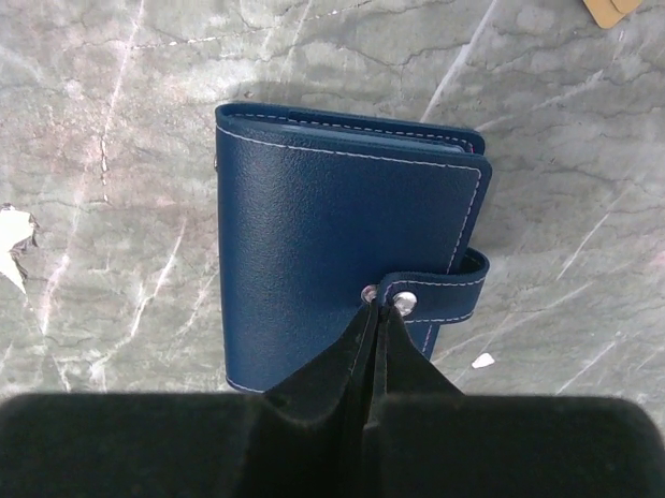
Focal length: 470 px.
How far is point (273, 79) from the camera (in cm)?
12.6
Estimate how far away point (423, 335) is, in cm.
15.9
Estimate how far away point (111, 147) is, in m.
0.132
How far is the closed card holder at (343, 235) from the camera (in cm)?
14.2
